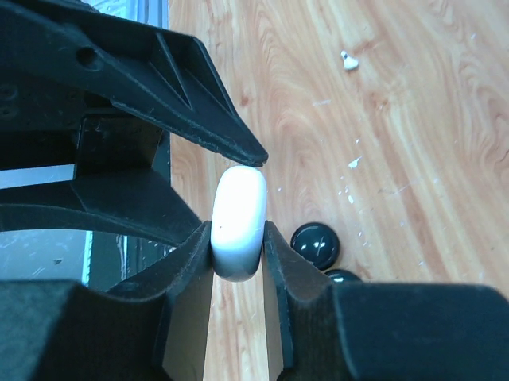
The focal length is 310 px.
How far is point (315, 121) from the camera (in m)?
0.375
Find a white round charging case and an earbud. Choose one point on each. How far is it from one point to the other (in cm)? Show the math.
White round charging case: pixel (238, 222), depth ≈ 11.1 cm
Earbud: pixel (348, 60), depth ≈ 38.7 cm
Offset in the image plane ≈ 21.5 cm
Depth offset = 38.7 - 11.1 = 27.6 cm
Total distance = √(offset in the image plane² + depth offset²) = √(21.5² + 27.6²) = 35.0 cm
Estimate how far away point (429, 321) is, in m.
0.031
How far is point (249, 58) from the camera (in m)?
0.452
